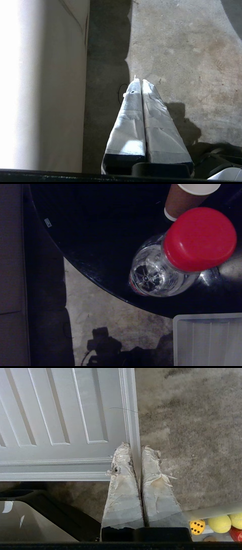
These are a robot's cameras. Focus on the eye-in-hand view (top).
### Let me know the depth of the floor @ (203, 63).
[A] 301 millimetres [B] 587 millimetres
B

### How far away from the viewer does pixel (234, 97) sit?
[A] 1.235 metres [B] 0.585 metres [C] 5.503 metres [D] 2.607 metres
B

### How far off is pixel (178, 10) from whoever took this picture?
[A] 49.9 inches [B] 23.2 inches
B

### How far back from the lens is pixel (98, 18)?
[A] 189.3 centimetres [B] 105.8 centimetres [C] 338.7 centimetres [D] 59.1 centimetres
D

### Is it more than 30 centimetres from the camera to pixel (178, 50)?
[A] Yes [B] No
A

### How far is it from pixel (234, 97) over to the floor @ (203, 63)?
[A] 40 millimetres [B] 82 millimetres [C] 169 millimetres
C

